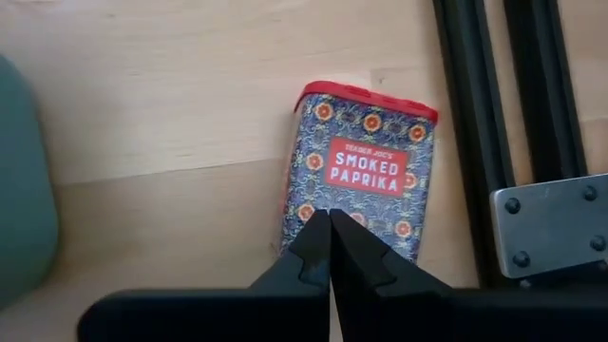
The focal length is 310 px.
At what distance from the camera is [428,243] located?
19.1 centimetres

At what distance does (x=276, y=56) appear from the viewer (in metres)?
0.180

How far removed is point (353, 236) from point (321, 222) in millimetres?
13

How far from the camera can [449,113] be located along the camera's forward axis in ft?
0.650

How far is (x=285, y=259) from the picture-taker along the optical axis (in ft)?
0.225

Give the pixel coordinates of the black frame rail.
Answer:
(494, 123)

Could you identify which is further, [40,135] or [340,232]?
[40,135]

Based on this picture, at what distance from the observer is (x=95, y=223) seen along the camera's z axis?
0.158 meters

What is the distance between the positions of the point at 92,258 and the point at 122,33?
0.396ft

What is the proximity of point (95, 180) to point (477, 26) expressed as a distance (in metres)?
0.238

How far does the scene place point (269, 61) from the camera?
179 mm

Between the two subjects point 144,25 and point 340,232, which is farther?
point 144,25

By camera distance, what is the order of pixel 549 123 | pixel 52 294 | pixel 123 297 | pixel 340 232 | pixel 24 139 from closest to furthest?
pixel 123 297, pixel 340 232, pixel 24 139, pixel 52 294, pixel 549 123

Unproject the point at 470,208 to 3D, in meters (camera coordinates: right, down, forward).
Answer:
(0.106, 0.023, 0.192)

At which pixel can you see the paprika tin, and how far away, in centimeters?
(363, 169), 13.8 centimeters

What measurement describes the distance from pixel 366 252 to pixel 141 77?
15.6 centimetres

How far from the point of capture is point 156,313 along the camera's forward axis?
3.4 centimetres

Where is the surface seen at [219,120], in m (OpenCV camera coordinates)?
(-0.046, -0.029, 0.172)

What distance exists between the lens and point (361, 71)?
18.9 centimetres
